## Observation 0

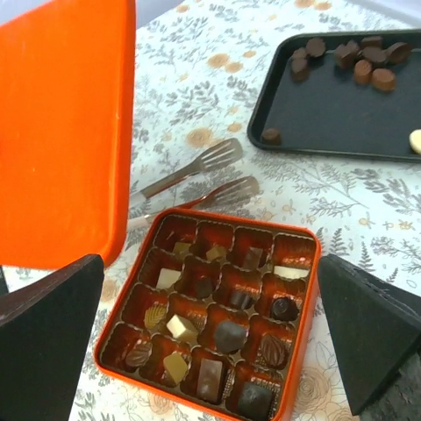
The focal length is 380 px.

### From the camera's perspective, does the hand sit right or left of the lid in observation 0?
right

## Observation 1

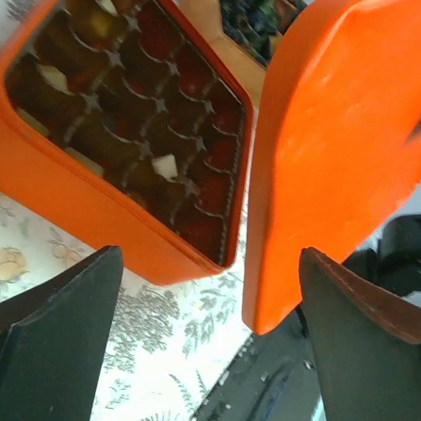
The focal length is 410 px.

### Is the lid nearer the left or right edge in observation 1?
right

